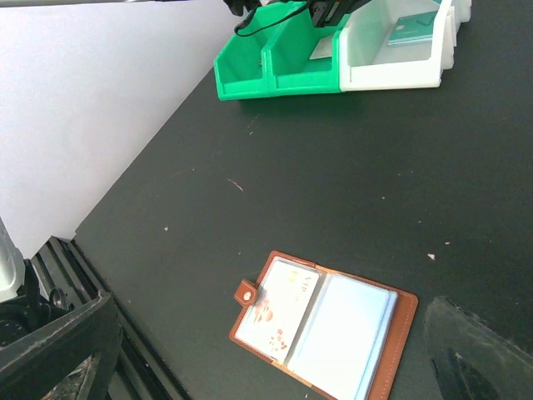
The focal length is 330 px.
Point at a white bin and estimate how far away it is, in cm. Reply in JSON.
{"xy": [367, 37], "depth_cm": 44.2}
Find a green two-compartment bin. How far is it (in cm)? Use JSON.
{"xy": [265, 64], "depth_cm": 49.0}
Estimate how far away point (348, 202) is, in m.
0.36
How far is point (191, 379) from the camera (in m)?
0.34
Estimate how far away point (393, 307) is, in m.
0.27
